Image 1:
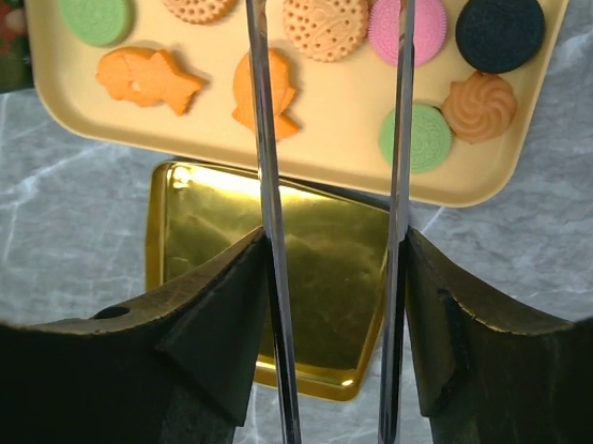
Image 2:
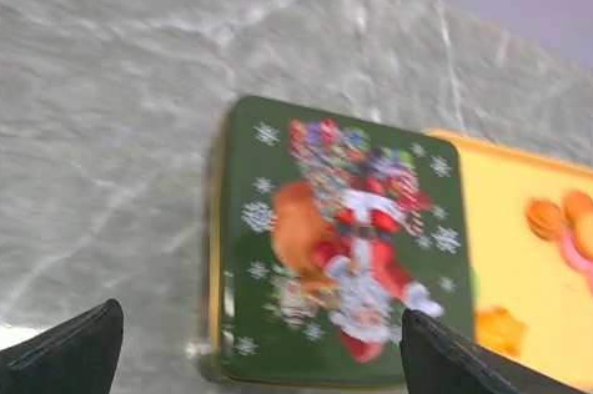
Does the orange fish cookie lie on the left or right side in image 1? left
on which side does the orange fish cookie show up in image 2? right
